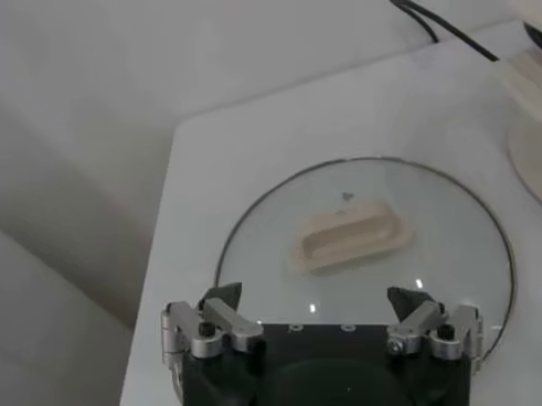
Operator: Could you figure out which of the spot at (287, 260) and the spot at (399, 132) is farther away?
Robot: The spot at (399, 132)
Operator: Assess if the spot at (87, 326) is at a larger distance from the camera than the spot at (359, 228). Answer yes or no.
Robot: Yes
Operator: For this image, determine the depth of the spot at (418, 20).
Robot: 527 mm
